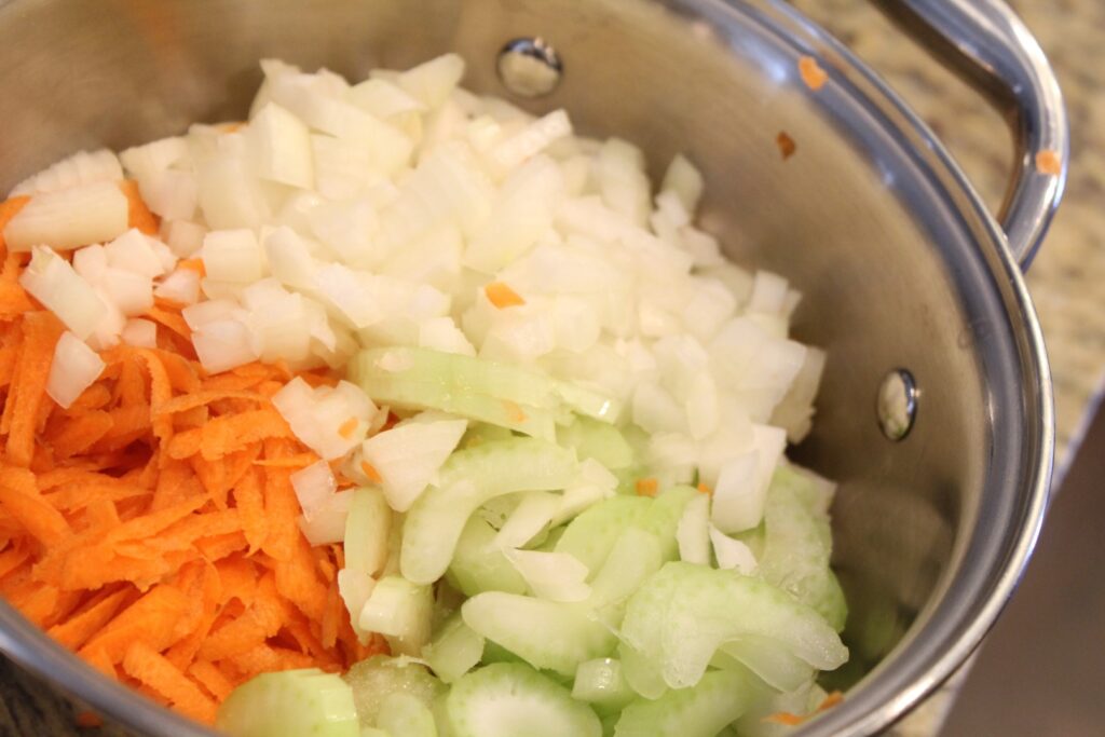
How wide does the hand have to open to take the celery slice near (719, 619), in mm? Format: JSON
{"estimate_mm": 20}

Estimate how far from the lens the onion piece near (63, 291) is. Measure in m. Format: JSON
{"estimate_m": 0.278}

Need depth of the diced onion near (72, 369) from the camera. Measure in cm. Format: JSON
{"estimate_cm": 27.3}

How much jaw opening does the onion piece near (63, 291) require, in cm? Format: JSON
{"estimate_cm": 0.8}

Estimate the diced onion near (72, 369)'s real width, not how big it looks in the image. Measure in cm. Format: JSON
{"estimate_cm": 0.9}

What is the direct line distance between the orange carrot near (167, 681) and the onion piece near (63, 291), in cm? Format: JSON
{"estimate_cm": 7.5}

